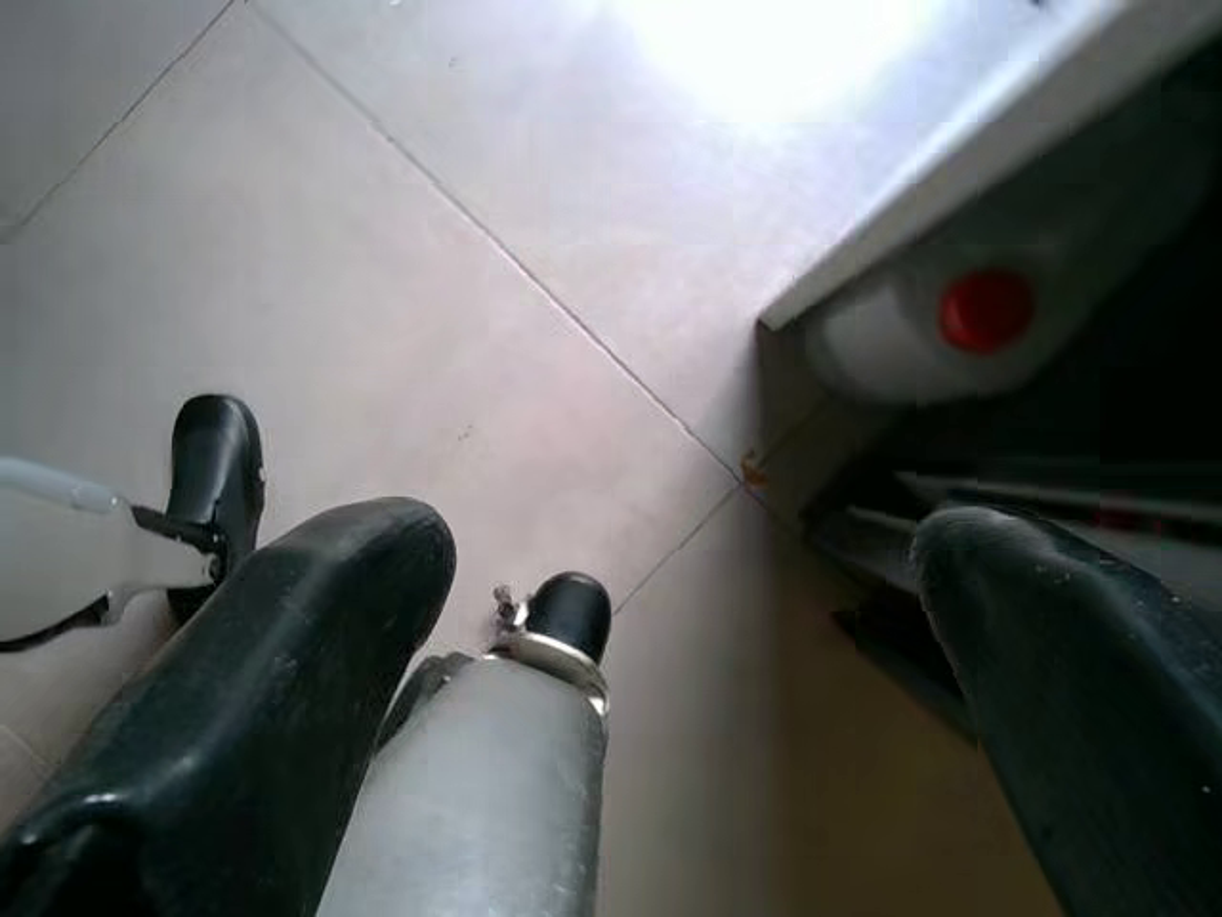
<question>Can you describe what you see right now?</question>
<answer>I see a pale tiled floor with thin grout lines, dark rounded gripper parts and grey metallic pieces at the bottom and left, and a shadowy space on the right holding a whitish container with a red top.</answer>
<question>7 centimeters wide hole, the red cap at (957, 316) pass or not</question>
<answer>yes</answer>
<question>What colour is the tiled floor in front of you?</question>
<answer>The floor is a pale grey.</answer>
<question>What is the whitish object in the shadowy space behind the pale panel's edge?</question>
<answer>It looks like a plastic bottle or jug with a round lid.</answer>
